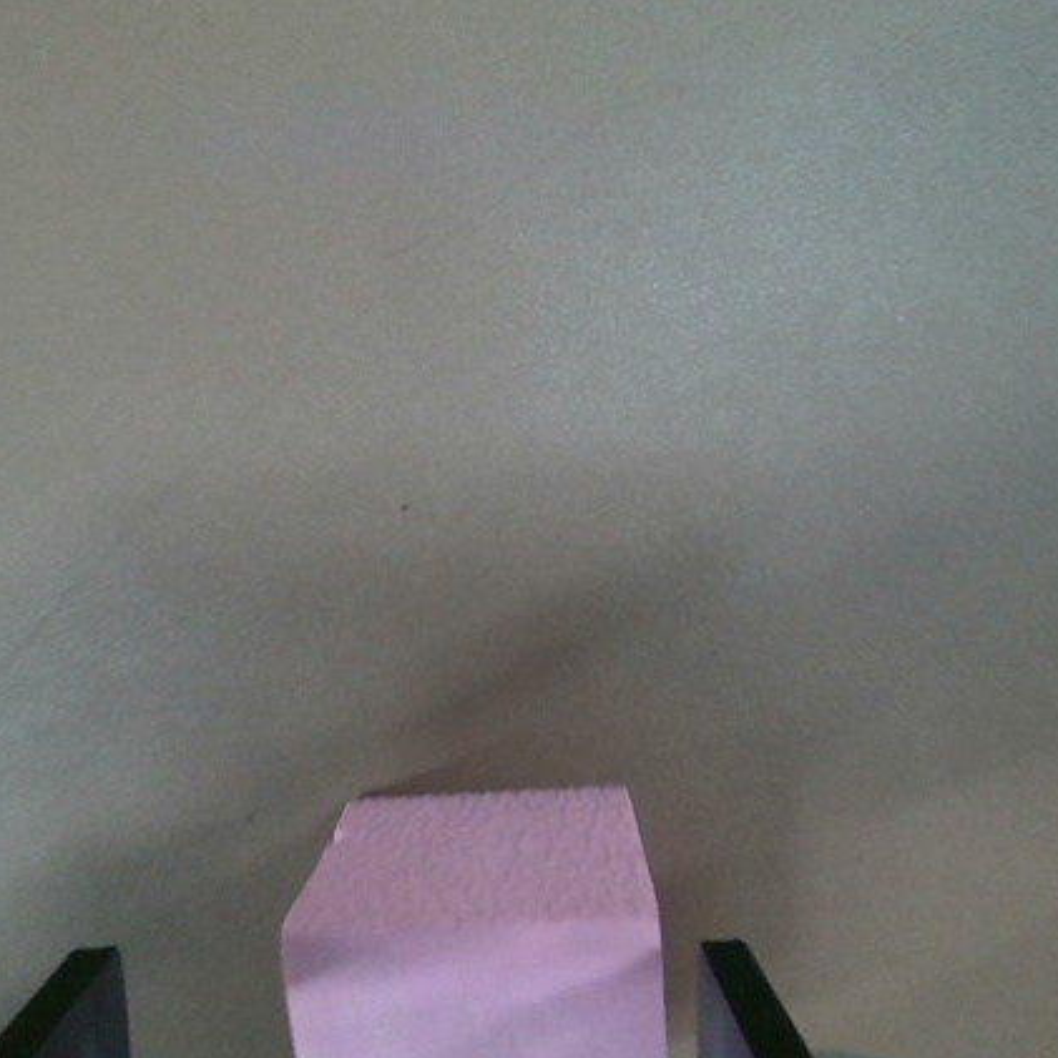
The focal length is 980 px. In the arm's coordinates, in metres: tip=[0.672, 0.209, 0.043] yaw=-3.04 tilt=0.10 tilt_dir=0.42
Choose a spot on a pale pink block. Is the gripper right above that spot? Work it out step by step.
Pale pink block: at (468, 936)
Going straight down, the gripper lands at: (414, 956)
Offset right in the image ≈ 0.010 m
Offset up in the image ≈ 0.013 m
Image right, in the arm's axes = (cos(yaw), sin(yaw)) = (cos(-3.04), sin(-3.04)) = (-0.995, -0.101)
Image up, in the arm's axes = (-sin(yaw), cos(yaw)) = (0.101, -0.995)
Move = offset right · image right + offset up · image up = 0.010 · (-0.995, -0.101) + 0.013 · (0.101, -0.995) = (-0.009, -0.014) m
Target = tip + move = (0.672, 0.209) + (-0.009, -0.014) = (0.663, 0.195) m
Distance to move = √((-0.009)² + (-0.014)²) = 0.017 m
Lined up (within 0.02 m)? 0.017 < 0.02, so yes
